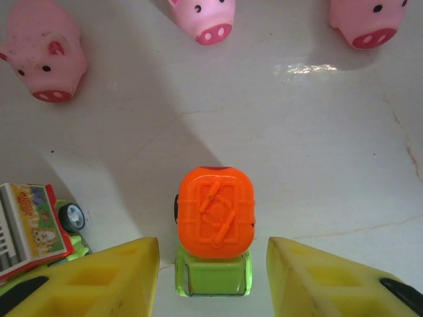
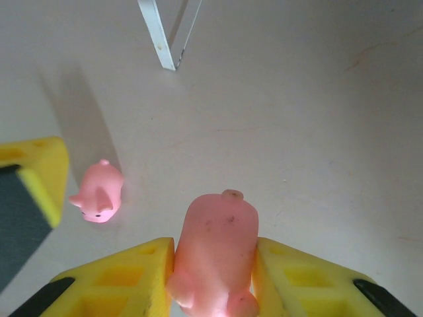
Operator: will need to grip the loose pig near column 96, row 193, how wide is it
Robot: 4.0 centimeters
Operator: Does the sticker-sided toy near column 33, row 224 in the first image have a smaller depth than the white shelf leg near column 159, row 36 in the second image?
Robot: Yep
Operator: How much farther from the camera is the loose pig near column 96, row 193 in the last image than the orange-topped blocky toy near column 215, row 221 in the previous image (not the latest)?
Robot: 11.0 centimeters
